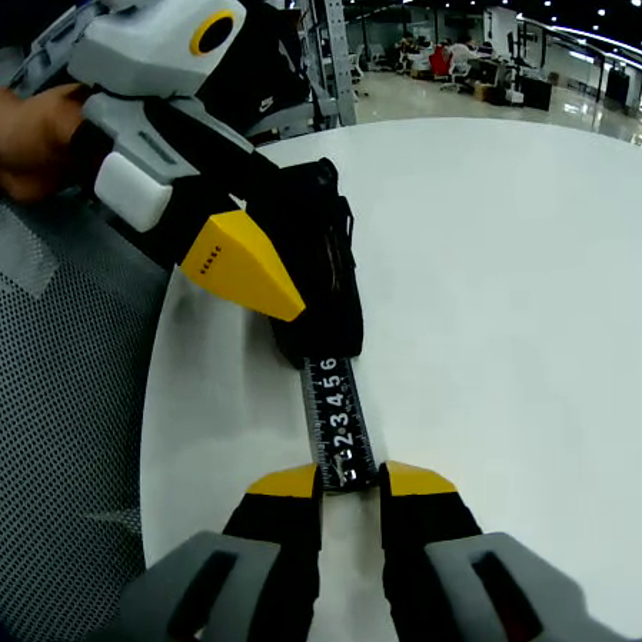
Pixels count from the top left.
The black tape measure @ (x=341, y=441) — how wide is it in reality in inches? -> 0.9 inches.
